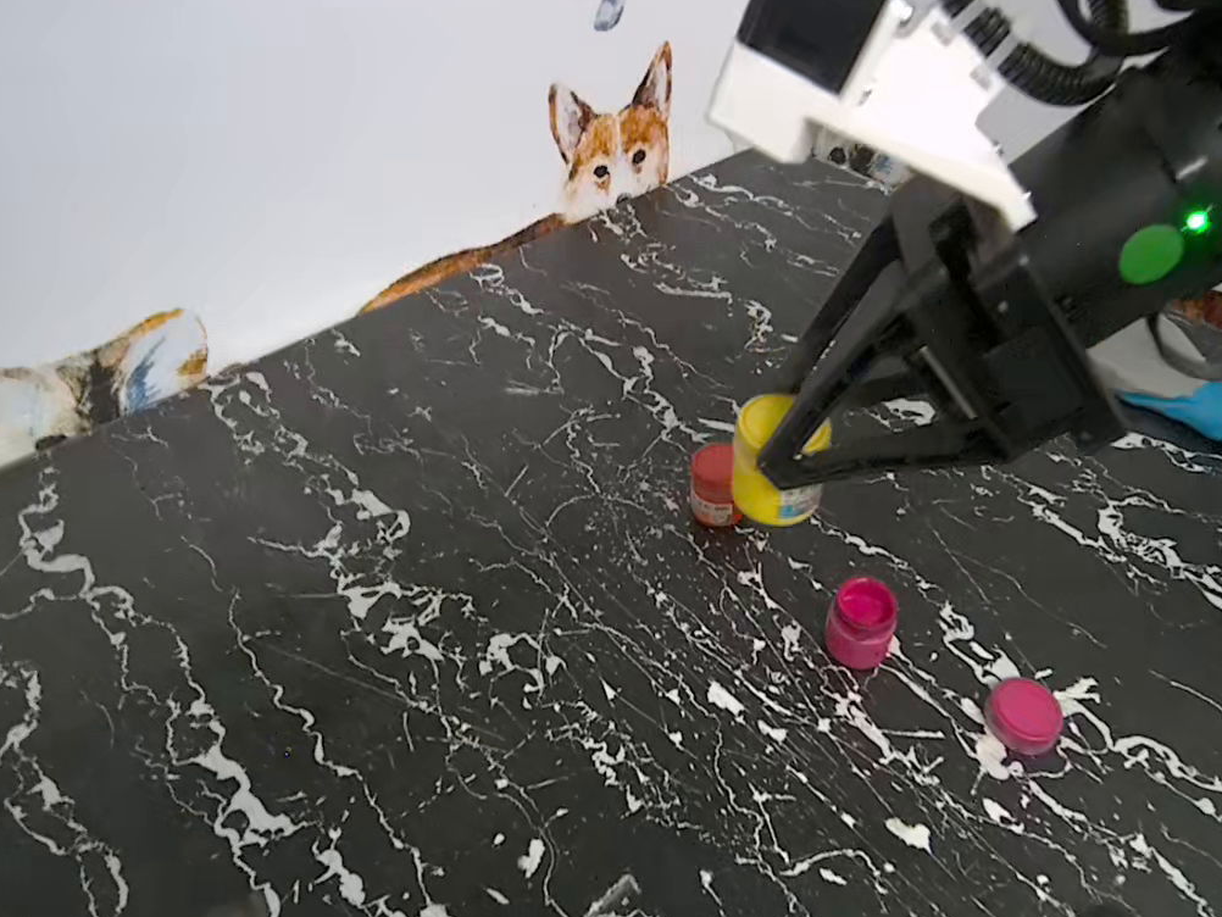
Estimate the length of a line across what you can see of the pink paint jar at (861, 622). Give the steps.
True span ~ 4.4 cm
Endpoints: (850, 667), (873, 578)
Span in pixels = sqrt((873 - 850)**2 + (667 - 578)**2) = 92 px
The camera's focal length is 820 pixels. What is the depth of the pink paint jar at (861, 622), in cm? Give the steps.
Distance from the camera = focal length * true span / span in pixels = 820 * 4.4 / 92 = 39.2 cm
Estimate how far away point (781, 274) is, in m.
0.68
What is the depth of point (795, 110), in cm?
20.3
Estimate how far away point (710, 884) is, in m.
0.34
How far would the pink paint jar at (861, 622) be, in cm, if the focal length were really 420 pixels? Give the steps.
Distance from the camera = focal length * true span / span in pixels = 420 * 4.4 / 92 = 20.1 cm
